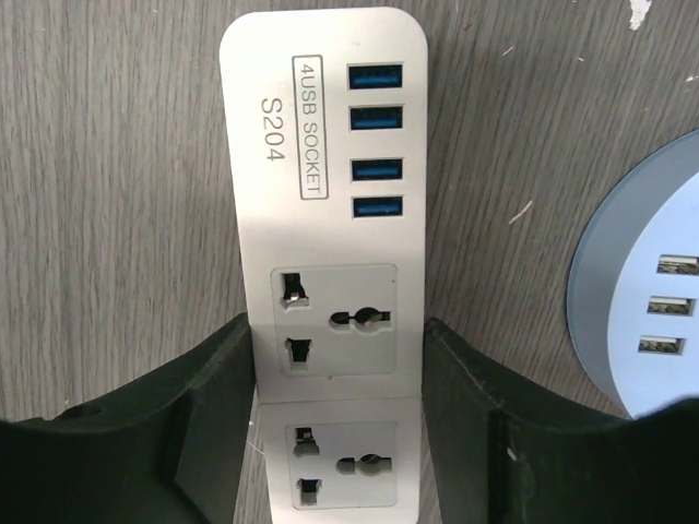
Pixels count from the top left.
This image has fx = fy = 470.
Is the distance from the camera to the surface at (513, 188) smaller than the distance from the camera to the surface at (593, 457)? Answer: no
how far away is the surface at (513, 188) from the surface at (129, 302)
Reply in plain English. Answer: Around 13.3 cm.
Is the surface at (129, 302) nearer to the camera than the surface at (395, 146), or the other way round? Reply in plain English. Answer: the surface at (395, 146)
